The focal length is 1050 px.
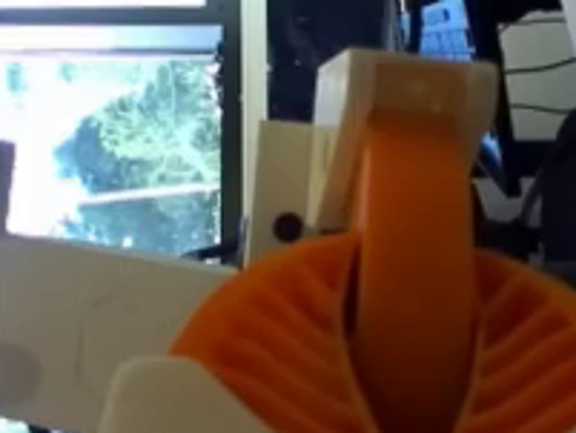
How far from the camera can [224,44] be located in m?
2.894

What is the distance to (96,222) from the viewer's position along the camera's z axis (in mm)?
2735

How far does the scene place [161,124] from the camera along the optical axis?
285.3 centimetres

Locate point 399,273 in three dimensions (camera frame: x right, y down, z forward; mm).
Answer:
(15, 8, 142)

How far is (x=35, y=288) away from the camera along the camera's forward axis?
32.1 centimetres

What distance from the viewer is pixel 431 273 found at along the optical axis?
0.464 ft

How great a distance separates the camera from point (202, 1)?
3011 mm

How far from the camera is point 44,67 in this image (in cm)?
294.1

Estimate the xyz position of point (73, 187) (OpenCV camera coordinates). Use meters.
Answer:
(-0.550, -0.075, 2.778)

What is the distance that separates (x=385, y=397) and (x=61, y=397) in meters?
0.205

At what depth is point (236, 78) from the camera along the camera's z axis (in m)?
2.819

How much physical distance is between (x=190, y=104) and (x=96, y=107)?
0.830ft

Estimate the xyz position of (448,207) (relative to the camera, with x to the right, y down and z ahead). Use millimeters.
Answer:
(23, -1, 149)

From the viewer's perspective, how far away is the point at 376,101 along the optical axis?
0.542 ft
